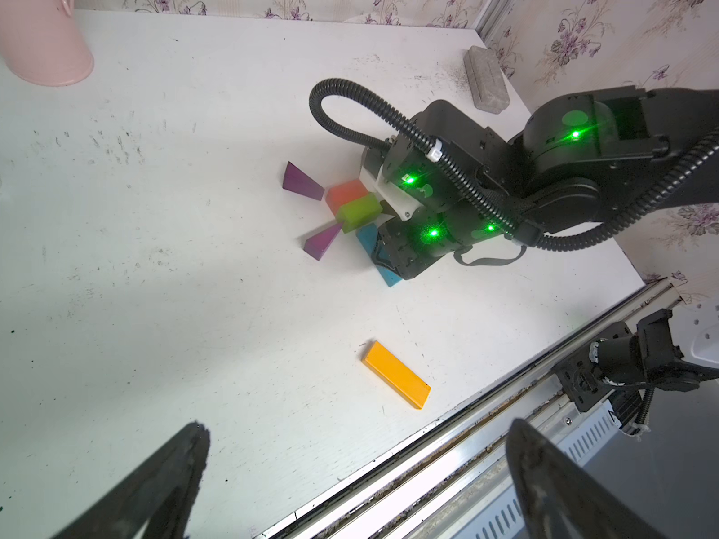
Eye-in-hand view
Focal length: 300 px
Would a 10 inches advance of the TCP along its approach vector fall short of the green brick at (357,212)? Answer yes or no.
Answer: Yes
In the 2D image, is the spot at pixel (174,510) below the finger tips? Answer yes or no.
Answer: Yes
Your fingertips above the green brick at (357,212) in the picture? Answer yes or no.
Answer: No
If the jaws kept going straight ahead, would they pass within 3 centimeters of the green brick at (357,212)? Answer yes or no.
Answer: No
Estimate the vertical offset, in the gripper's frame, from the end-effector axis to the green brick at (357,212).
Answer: Down by 1.7 inches
